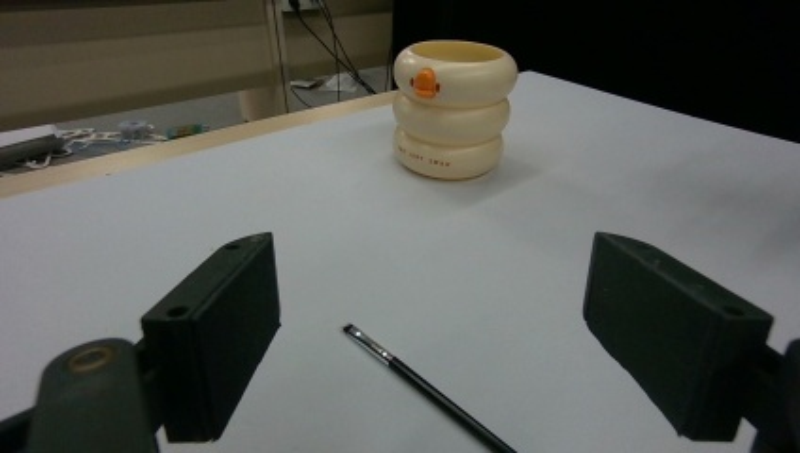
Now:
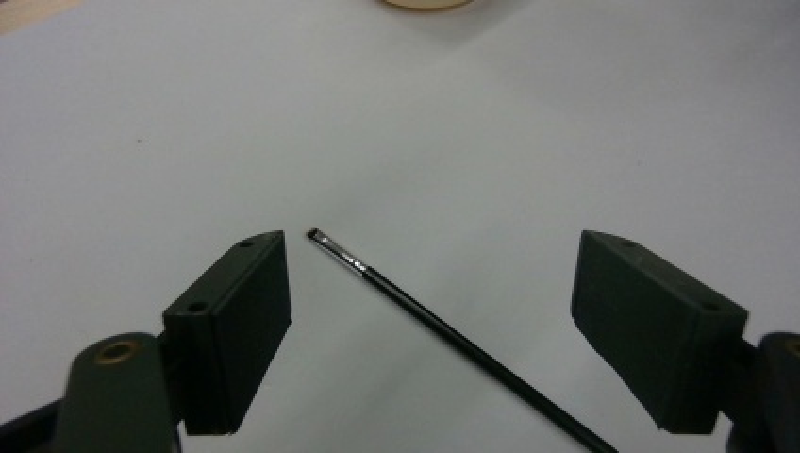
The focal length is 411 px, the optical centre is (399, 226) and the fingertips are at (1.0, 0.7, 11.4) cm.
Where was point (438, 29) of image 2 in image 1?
[454, 192]
